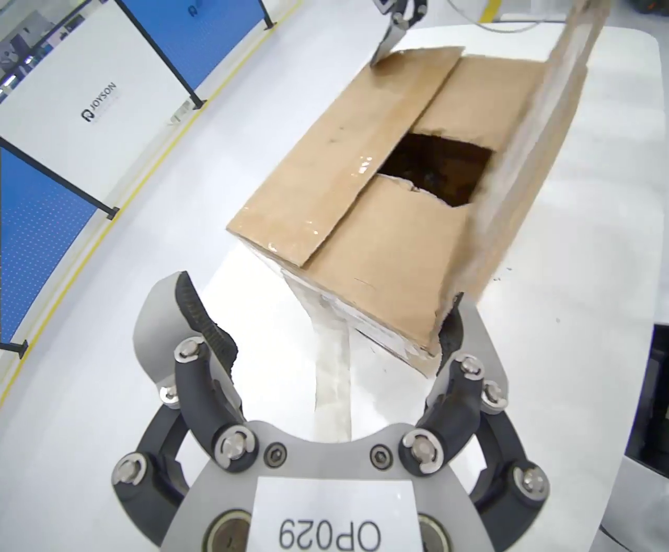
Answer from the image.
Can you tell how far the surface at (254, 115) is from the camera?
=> 2007 millimeters
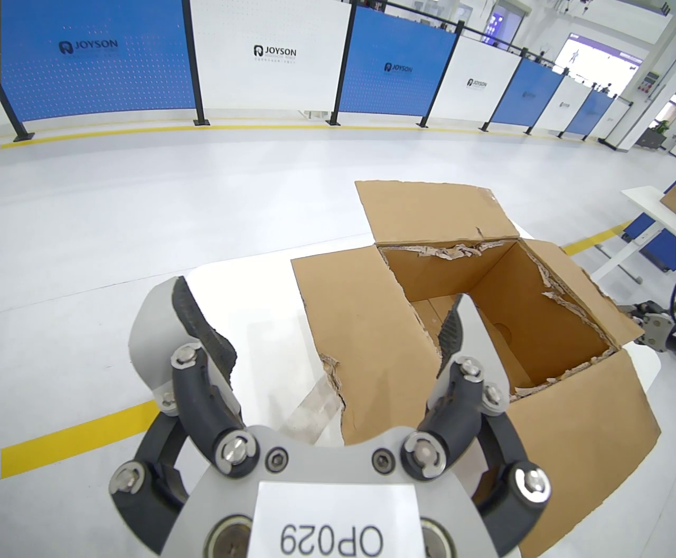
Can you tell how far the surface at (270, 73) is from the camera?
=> 2300 millimeters
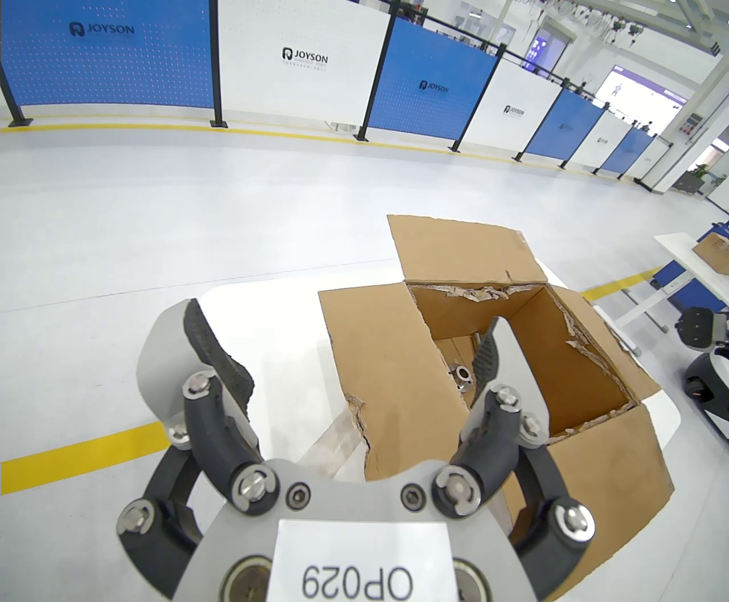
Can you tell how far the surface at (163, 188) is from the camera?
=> 1625 millimeters
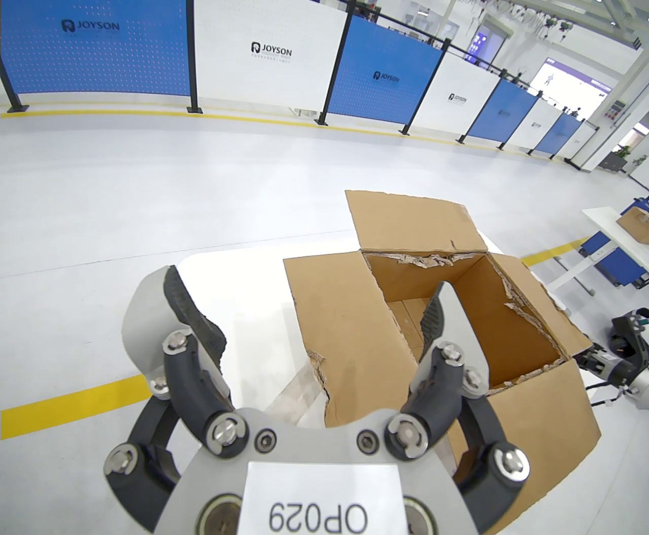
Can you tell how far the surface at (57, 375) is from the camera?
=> 809 millimeters
